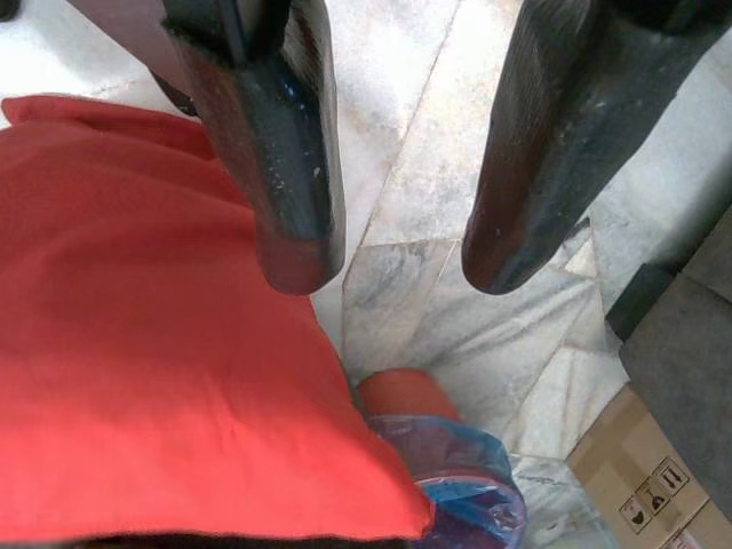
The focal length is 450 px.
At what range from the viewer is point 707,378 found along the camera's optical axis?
60.5 centimetres

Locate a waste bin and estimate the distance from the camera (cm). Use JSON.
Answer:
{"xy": [458, 470], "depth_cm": 56.8}

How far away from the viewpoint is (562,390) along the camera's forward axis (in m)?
0.908

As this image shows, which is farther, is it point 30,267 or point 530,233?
point 30,267

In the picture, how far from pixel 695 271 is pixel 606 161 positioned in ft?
2.544

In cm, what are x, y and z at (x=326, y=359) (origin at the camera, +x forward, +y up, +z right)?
(33.8, -5.9, -3.2)

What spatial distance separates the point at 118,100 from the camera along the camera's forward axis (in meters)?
0.534

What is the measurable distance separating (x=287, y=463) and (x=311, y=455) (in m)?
0.015

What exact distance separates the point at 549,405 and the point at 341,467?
30.70 inches

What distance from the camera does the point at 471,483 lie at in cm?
57.1

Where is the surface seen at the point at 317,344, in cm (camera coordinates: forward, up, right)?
(33.6, -4.8, -3.8)

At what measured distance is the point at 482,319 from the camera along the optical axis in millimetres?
794

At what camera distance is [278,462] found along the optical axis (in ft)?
0.773

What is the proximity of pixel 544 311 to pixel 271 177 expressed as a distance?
817 mm

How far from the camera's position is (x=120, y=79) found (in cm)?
52.5

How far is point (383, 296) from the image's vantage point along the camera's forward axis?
0.739 meters

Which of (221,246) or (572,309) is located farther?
(572,309)

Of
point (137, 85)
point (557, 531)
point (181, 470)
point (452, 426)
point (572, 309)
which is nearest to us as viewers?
point (181, 470)
